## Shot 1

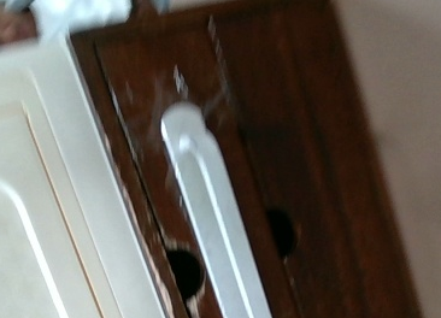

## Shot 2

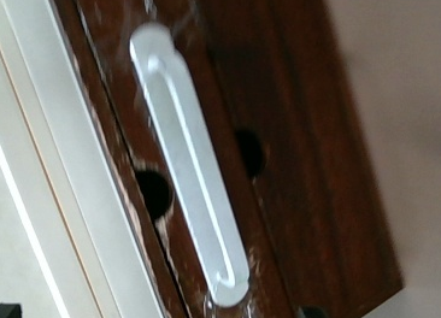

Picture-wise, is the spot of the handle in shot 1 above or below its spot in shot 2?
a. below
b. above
a
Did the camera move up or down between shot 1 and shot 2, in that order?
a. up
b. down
b
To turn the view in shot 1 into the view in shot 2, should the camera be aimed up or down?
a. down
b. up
a
